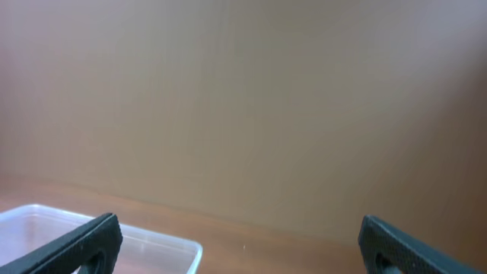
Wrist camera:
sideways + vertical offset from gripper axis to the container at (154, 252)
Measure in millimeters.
132 left and 242 down

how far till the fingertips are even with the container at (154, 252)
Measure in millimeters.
191

